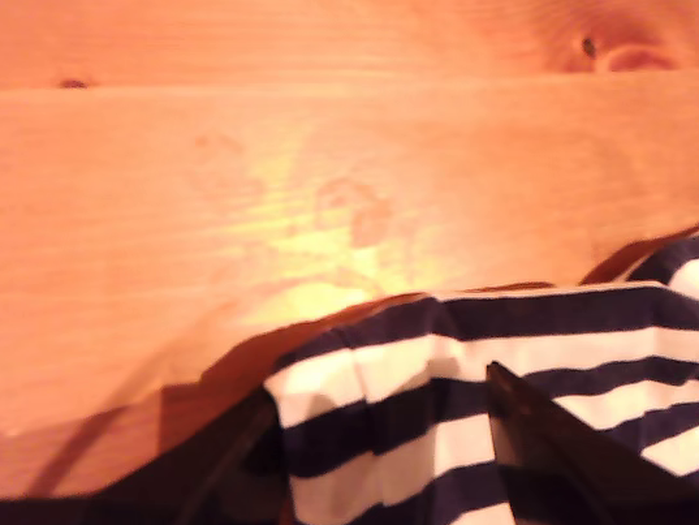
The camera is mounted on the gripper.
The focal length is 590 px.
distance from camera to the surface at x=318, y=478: 11.9 centimeters
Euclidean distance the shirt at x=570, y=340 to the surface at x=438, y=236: 4.4 centimeters
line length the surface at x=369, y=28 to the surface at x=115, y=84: 6.5 centimeters
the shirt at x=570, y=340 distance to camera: 14.9 centimeters
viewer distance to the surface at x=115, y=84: 13.2 centimeters
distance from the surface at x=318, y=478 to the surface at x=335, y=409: 1.4 centimeters
